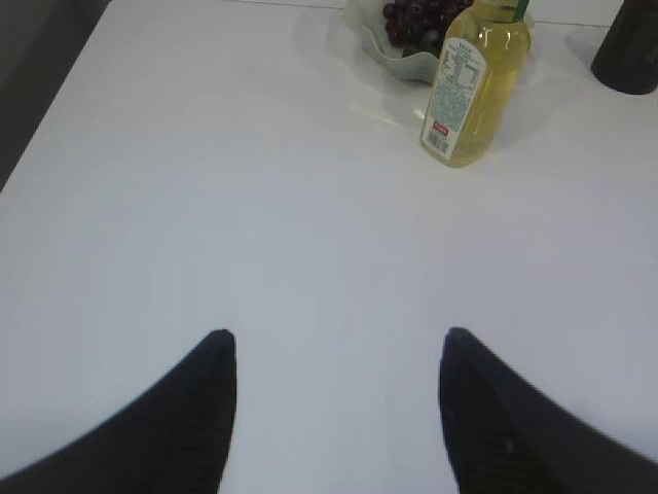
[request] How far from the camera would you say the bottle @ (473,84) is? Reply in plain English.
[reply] From the look of it, the bottle @ (473,84) is 40.4 cm from the camera.
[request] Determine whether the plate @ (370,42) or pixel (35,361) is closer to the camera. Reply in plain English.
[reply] Comparing the plate @ (370,42) with pixel (35,361), the nearer to the camera is pixel (35,361).
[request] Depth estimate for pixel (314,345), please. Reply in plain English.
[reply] Pixel (314,345) appears at a camera distance of 35.8 cm.
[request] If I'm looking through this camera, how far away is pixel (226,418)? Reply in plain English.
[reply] In this image, the depth of pixel (226,418) is roughly 10.9 cm.
